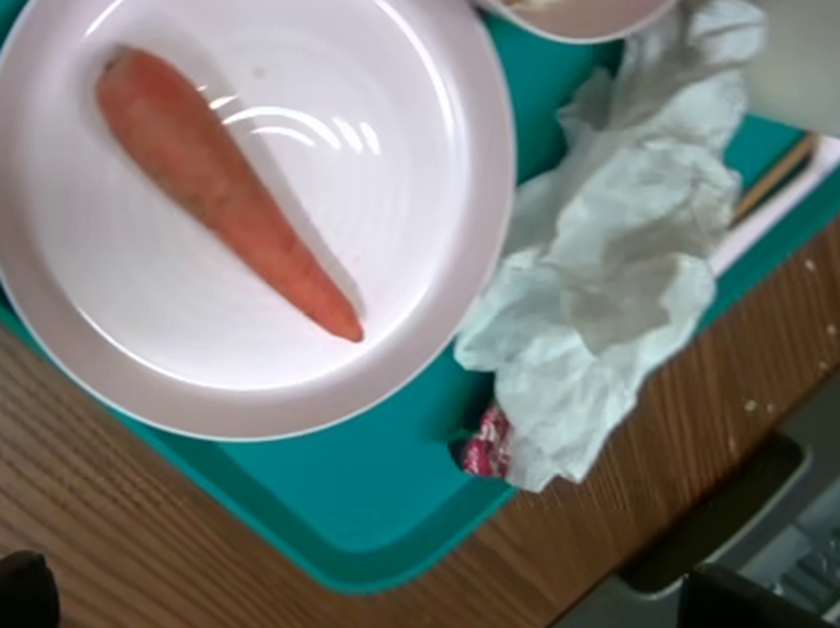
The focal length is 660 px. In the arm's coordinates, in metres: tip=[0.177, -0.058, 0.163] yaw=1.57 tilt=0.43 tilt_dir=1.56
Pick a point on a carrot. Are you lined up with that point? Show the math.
Carrot: at (176, 141)
Going straight down, the gripper lands at: (170, 256)
Error right in the image ≈ 0.003 m
Error up in the image ≈ 0.043 m
Image right, in the arm's axes = (cos(yaw), sin(yaw)) = (cos(1.57), sin(1.57)) = (0.001, 1.000)
Image up, in the arm's axes = (-sin(yaw), cos(yaw)) = (-1.000, 0.001)
Move = error right * image right + error up * image up = 0.003 * (0.001, 1.000) + 0.043 * (-1.000, 0.001) = (-0.043, 0.003) m
Target = tip + move = (0.177, -0.058) + (-0.043, 0.003) = (0.134, -0.055) m
Length of the move = sqrt((-0.043)^2 + 0.003^2) = 0.043 m
Lined up (within 0.02 m)? 0.043 >= 0.02, so no
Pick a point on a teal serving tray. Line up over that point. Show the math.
Teal serving tray: at (355, 494)
Going straight down, the gripper lands at: (170, 256)
Error right in the image ≈ 0.074 m
Error up in the image ≈ -0.131 m
Image right, in the arm's axes = (cos(yaw), sin(yaw)) = (cos(1.57), sin(1.57)) = (0.001, 1.000)
Image up, in the arm's axes = (-sin(yaw), cos(yaw)) = (-1.000, 0.001)
Move = error right * image right + error up * image up = 0.074 * (0.001, 1.000) + (-0.131) * (-1.000, 0.001) = (0.131, 0.074) m
Target = tip + move = (0.177, -0.058) + (0.131, 0.074) = (0.308, 0.016) m
Length of the move = sqrt(0.131^2 + 0.074^2) = 0.150 m
Lined up before the move (within 0.02 m)? 0.150 >= 0.02, so no
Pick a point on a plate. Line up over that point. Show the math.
Plate: at (351, 81)
Going straight down, the gripper lands at: (170, 256)
Error right in the image ≈ 0.070 m
Error up in the image ≈ 0.057 m
Image right, in the arm's axes = (cos(yaw), sin(yaw)) = (cos(1.57), sin(1.57)) = (0.001, 1.000)
Image up, in the arm's axes = (-sin(yaw), cos(yaw)) = (-1.000, 0.001)
Move = error right * image right + error up * image up = 0.070 * (0.001, 1.000) + 0.057 * (-1.000, 0.001) = (-0.057, 0.070) m
Target = tip + move = (0.177, -0.058) + (-0.057, 0.070) = (0.120, 0.012) m
Length of the move = sqrt((-0.057)^2 + 0.070^2) = 0.090 m
Lined up before the move (within 0.02 m)? 0.090 >= 0.02, so no
